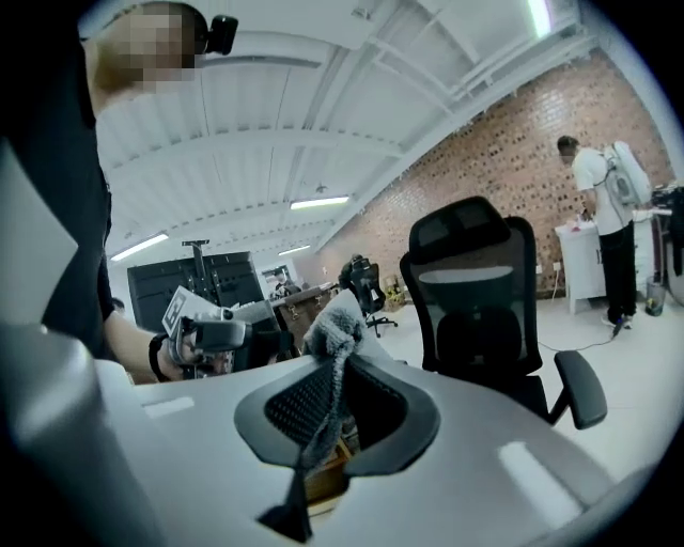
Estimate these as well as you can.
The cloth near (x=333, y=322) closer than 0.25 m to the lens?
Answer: yes
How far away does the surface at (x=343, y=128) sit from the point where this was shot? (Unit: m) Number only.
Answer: 1.75
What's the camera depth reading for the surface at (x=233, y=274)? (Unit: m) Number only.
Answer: 1.43
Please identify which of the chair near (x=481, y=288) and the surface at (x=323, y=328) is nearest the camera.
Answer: surface at (x=323, y=328)
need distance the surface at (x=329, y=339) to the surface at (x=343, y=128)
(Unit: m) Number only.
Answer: 2.61
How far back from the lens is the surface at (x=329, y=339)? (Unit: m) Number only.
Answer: 0.10
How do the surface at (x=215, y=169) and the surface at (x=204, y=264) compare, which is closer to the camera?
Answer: surface at (x=204, y=264)
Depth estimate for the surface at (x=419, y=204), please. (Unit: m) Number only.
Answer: 2.50
